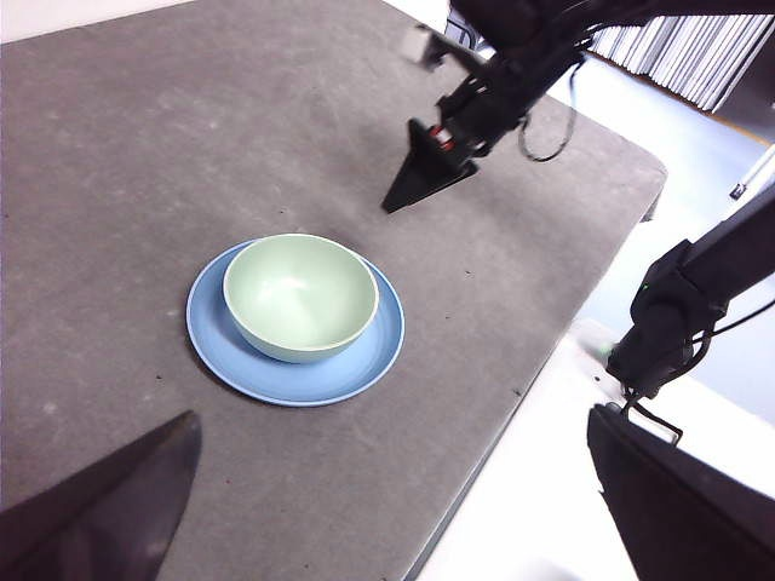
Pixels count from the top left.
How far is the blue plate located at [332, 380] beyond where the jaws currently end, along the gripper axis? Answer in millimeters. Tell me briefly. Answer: Approximately 330 millimetres.
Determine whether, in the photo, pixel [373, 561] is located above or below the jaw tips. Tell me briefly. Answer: In the photo, pixel [373, 561] is below the jaw tips.
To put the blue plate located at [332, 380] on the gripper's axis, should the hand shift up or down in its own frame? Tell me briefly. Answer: It's down in the gripper's frame.
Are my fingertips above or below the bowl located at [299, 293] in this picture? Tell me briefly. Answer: In the picture, the fingertips are below the bowl located at [299, 293].
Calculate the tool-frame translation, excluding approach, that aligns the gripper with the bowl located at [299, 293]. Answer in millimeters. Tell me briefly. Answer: Move the gripper 98 millimetres left and 123 millimetres down.
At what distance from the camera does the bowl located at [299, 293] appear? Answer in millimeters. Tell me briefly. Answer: 549 millimetres or so.
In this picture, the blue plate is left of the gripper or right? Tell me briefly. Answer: Left.
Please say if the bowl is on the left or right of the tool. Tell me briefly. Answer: Left, judging by the image.
